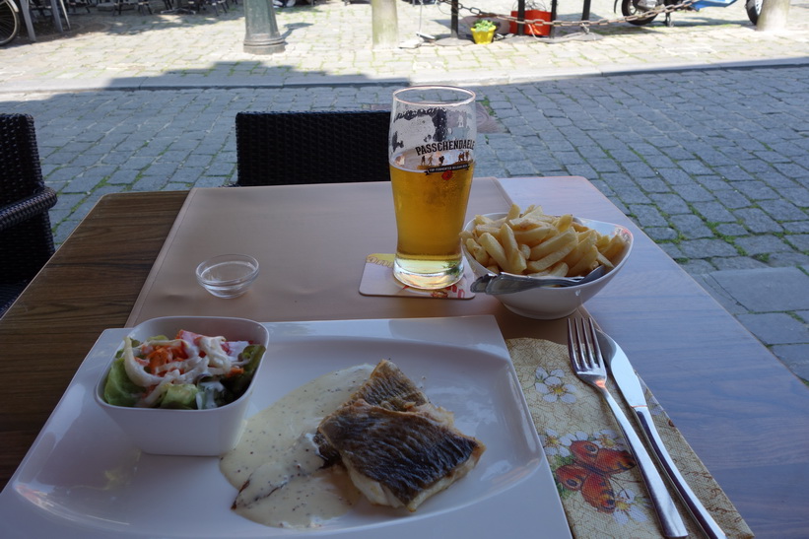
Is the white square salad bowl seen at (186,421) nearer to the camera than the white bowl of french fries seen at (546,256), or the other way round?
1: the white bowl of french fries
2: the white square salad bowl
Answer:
2
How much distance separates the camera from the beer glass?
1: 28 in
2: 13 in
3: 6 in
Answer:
1
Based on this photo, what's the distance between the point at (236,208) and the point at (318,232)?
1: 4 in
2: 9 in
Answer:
1
